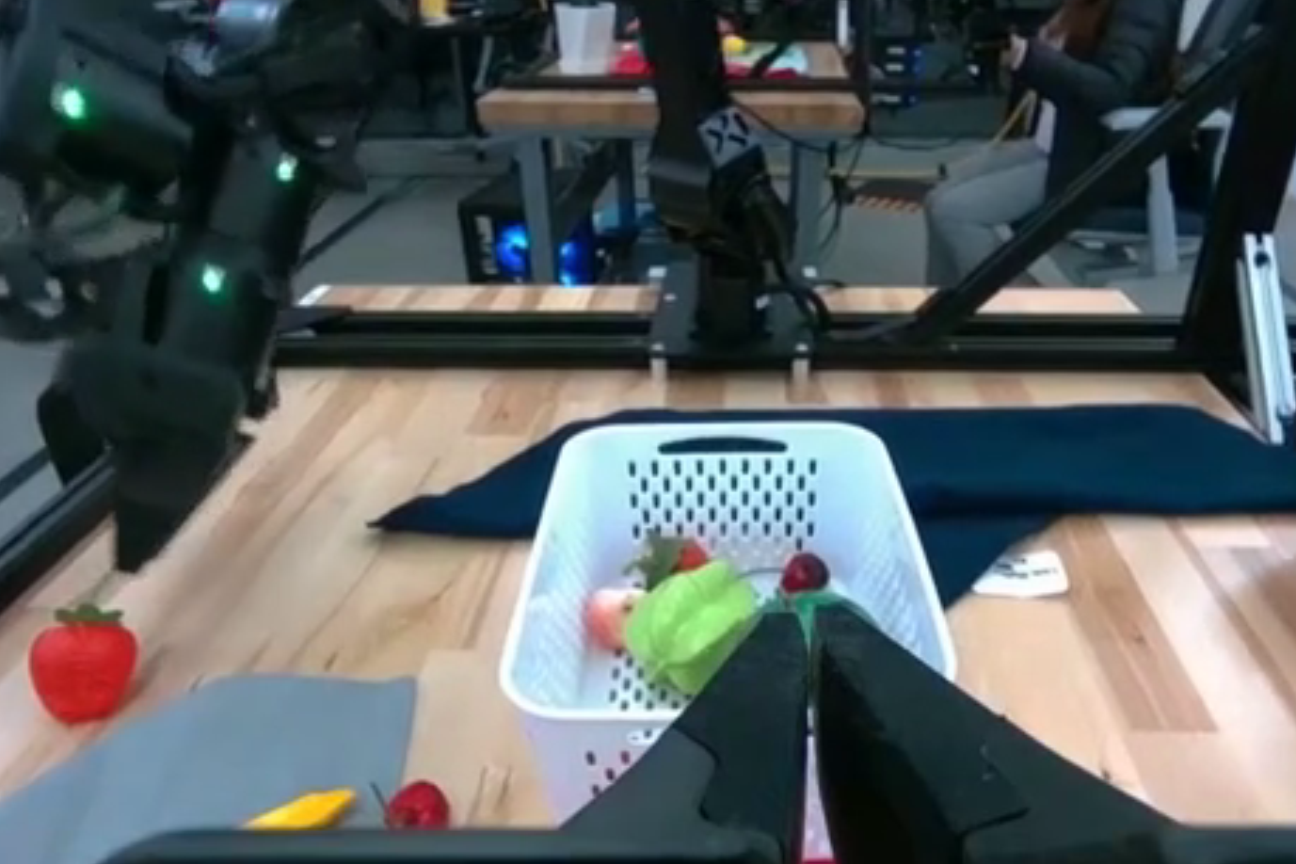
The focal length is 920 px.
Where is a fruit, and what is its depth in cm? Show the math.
Location: (80, 653)
Opposite edges: (83, 605), (83, 721)
Apparent span = 721 - 605 = 116 px
Actual span: about 5.0 cm
Depth = focal length * actual span / apparent span = 920 * 5.0 / 116 = 39.7 cm
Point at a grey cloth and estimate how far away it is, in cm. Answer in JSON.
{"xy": [264, 738], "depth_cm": 37.2}
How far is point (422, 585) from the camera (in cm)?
47.4
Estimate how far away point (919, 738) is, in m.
0.07
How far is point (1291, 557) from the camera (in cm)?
48.9
